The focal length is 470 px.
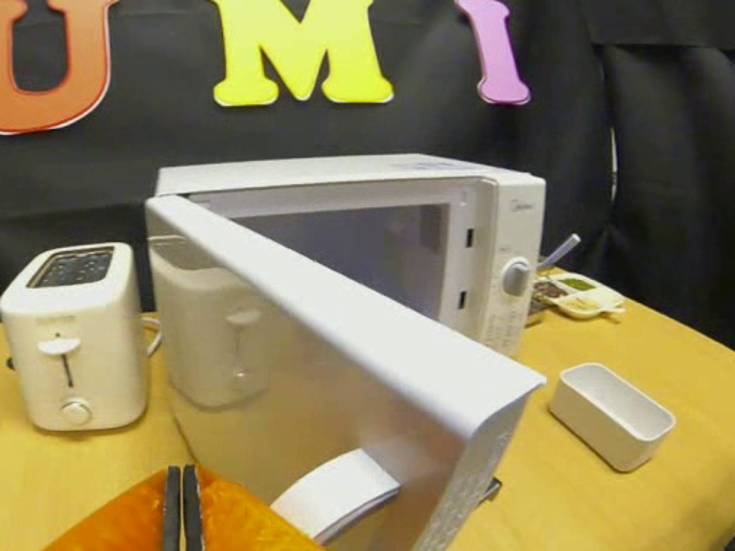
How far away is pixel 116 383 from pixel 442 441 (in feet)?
1.106

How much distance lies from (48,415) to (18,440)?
4.7 cm

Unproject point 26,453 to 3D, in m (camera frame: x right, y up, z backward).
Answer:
(-0.279, -0.186, -0.295)

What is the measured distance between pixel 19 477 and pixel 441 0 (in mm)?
1112

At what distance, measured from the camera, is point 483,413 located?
0.106 metres

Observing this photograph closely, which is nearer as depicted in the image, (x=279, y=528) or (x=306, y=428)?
(x=279, y=528)

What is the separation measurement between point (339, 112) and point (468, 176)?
1.366ft

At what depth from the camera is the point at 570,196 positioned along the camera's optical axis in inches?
42.23

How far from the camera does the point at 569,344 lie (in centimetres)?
60.0

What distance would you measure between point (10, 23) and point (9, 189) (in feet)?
1.027

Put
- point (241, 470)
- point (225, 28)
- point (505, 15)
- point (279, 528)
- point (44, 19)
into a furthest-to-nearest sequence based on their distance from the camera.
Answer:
point (505, 15) → point (225, 28) → point (44, 19) → point (241, 470) → point (279, 528)

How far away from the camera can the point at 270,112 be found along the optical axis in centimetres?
71.4

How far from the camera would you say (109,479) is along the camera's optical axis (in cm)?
29.6

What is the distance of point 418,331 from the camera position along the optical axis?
142 mm

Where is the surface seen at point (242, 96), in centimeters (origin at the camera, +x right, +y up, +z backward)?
(-18.4, 33.3, -68.5)

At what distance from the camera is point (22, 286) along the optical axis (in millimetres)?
319

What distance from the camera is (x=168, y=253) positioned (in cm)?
27.7

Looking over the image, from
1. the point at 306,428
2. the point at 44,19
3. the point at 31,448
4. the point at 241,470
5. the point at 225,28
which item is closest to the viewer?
the point at 306,428

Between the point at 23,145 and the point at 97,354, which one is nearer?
the point at 97,354

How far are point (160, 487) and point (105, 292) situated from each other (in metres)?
0.270

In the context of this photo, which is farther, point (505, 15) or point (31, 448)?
point (505, 15)

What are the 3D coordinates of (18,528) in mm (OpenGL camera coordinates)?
(-227, -219, -217)

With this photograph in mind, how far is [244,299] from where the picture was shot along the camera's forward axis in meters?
0.190
